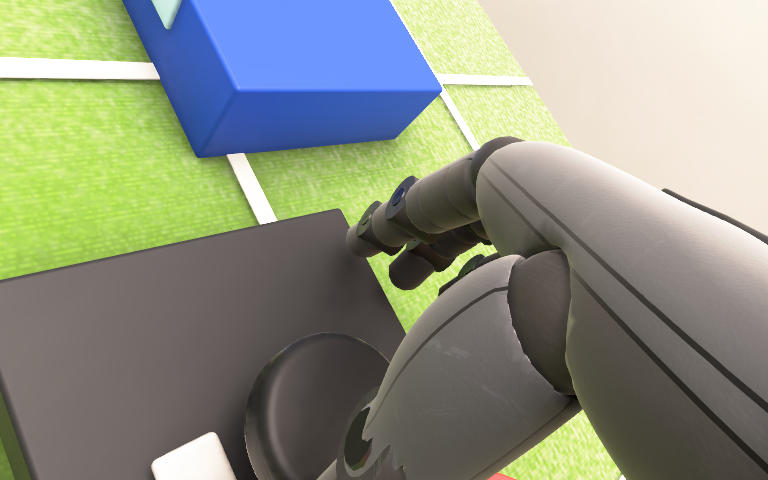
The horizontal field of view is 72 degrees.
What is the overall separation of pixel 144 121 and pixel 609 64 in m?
0.980

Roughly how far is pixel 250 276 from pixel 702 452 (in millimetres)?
165

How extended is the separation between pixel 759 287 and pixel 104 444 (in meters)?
0.156

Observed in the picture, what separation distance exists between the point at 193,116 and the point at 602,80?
3.175 feet

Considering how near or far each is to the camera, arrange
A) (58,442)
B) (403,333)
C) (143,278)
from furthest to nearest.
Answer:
(403,333), (143,278), (58,442)

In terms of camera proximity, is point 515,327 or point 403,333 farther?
point 403,333

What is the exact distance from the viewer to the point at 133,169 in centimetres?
22.5

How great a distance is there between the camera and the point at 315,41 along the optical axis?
25.8 cm

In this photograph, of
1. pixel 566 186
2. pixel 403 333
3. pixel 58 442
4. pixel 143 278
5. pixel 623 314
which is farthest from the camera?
pixel 403 333

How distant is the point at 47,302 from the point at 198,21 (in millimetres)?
130

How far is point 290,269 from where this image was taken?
210 millimetres

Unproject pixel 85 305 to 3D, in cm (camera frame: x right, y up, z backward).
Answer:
(-9.0, -2.0, -16.0)

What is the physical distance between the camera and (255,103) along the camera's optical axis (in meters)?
0.227

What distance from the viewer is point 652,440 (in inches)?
2.43

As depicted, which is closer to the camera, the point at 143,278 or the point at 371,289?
the point at 143,278

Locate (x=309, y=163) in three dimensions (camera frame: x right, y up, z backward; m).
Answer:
(-0.041, 0.042, -0.288)

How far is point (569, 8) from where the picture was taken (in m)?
1.038

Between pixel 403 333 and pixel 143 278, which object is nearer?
pixel 143 278

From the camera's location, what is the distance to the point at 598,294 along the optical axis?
74mm

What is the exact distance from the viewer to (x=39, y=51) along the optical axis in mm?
225

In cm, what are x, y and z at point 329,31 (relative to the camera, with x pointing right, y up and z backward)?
(-2.8, 10.6, -27.0)

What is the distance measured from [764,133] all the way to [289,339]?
3.168 feet

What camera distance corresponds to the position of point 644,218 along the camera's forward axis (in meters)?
0.079
